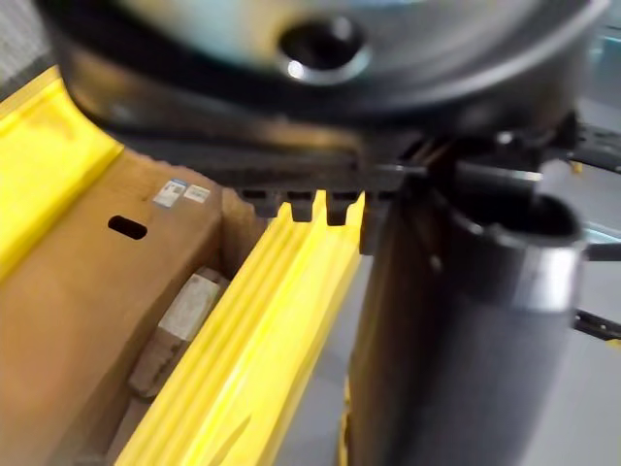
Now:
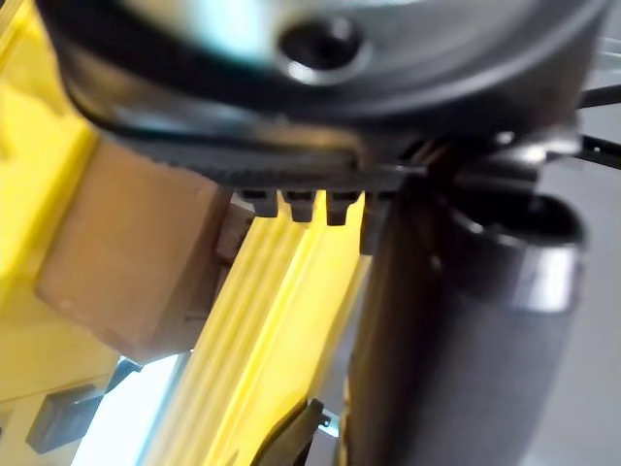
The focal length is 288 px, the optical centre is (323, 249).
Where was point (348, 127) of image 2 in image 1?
on the gripper
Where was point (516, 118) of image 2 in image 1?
on the gripper
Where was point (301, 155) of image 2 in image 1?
on the gripper
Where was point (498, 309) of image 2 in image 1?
on the gripper
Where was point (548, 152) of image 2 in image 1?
on the gripper
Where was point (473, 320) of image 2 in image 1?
on the gripper
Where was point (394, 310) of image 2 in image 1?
on the gripper
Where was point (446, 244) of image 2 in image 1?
on the gripper
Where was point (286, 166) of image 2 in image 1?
on the gripper
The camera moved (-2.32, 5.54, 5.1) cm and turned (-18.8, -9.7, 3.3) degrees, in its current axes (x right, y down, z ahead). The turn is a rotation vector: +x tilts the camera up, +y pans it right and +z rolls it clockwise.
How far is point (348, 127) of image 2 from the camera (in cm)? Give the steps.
Match in image 1: it moves with the camera, so can't triangulate
Depth ≈ 5.1 cm
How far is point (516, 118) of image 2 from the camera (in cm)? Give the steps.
Match in image 1: it moves with the camera, so can't triangulate
Depth ≈ 4.9 cm
